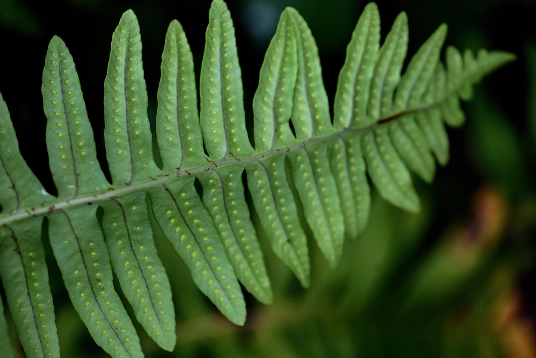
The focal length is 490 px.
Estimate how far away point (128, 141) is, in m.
0.129
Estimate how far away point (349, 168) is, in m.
0.148
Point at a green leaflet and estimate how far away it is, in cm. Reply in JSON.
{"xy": [128, 108], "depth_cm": 12.6}
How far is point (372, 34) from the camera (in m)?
0.142
